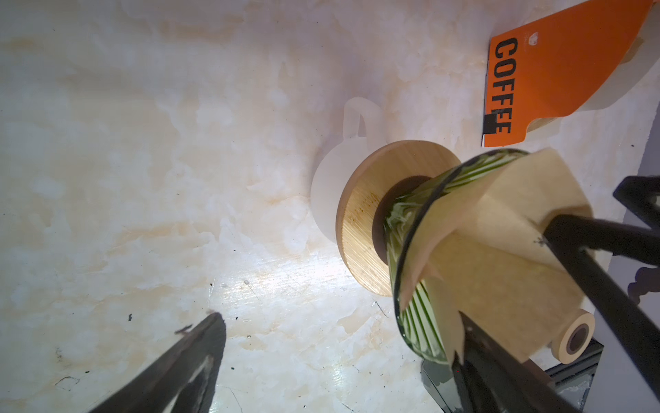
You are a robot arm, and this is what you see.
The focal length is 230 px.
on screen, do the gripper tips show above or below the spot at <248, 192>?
The gripper tips appear below the spot at <248, 192> in the camera image.
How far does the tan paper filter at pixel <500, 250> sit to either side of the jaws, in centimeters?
9.5 centimeters to the right, approximately.
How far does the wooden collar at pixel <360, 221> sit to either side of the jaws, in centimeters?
1.7 centimeters to the right, approximately.
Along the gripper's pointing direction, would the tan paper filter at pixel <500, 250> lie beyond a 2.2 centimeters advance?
yes
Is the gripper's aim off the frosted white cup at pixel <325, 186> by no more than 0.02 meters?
yes
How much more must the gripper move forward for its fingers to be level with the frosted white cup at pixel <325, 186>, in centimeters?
Roughly 14.8 centimeters.
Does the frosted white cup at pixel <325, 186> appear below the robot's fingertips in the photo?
No.
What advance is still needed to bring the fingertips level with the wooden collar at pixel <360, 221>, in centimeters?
The wooden collar at pixel <360, 221> is 5.5 centimeters ahead.
